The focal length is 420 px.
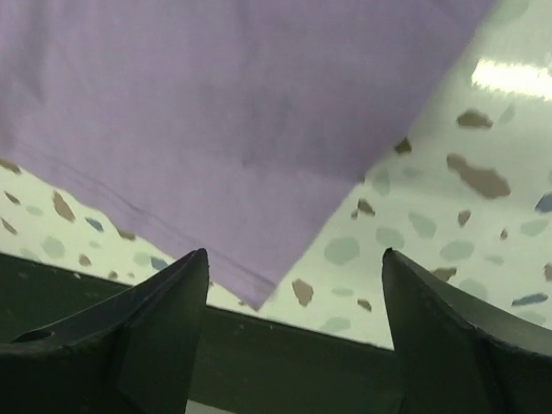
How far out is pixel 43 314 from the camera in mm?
320

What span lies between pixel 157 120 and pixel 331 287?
126mm

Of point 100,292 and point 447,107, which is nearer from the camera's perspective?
point 447,107

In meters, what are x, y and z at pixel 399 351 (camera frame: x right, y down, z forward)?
(0.038, 0.045, 0.126)

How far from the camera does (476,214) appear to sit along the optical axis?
18.0 cm

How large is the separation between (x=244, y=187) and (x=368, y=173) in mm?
62

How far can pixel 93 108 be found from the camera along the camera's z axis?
0.677 feet

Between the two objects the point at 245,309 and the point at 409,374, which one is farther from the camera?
the point at 245,309

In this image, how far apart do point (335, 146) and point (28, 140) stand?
16.7 centimetres

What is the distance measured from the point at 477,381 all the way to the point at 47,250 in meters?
0.283

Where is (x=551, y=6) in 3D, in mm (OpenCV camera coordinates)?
(92, -67, 132)

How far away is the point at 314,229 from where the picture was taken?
0.210 metres

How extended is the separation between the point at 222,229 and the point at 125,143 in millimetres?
66

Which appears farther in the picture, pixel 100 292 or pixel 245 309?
pixel 100 292

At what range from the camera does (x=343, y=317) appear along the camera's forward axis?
0.240m

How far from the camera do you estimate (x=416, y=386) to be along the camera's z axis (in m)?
0.106

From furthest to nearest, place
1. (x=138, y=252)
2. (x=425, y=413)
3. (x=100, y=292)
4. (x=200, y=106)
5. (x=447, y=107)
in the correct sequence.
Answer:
(x=100, y=292) > (x=138, y=252) > (x=200, y=106) > (x=447, y=107) > (x=425, y=413)

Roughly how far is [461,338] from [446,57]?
112 millimetres

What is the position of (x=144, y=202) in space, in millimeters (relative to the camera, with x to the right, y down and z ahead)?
(-72, -3, 232)

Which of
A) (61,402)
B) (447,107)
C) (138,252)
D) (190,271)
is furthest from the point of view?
(138,252)

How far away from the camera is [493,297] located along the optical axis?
20.3 cm

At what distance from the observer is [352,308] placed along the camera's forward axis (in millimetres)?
234

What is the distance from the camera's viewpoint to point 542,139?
0.508 feet
